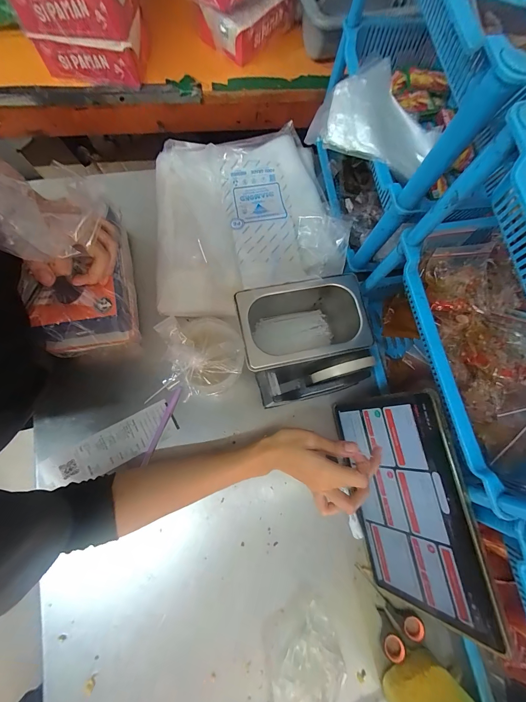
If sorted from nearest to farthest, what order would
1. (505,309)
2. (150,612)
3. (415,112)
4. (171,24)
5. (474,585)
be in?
(474,585)
(505,309)
(150,612)
(415,112)
(171,24)

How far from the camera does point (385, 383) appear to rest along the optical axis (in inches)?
17.40

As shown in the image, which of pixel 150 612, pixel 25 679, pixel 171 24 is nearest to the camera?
pixel 150 612

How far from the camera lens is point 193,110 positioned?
62.4cm

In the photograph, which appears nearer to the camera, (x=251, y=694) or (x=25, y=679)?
(x=251, y=694)

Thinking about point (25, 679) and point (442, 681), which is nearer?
point (442, 681)

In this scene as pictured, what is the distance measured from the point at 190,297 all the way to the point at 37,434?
29.1cm

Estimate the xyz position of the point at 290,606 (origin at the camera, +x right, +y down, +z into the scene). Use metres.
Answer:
(0.037, 0.349, 0.402)

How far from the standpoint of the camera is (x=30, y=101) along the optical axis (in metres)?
0.58

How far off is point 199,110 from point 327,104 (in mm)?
388

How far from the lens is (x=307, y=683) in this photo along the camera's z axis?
35.5 cm

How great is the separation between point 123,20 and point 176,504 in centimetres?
76.7

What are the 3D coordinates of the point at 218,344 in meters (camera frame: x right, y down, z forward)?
(-0.055, -0.008, 0.363)

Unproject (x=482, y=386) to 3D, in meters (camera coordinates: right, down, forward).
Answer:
(0.247, 0.040, 0.332)

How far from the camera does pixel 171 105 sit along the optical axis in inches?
23.97

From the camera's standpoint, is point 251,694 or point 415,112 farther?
point 415,112

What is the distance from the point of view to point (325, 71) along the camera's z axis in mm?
621

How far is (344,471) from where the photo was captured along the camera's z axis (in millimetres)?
340

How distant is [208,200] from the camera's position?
487mm

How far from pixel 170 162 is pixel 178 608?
671mm

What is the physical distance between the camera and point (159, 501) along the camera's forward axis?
1.147 feet

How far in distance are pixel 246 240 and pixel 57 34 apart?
1.627 ft

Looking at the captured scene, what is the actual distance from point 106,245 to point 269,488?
392mm
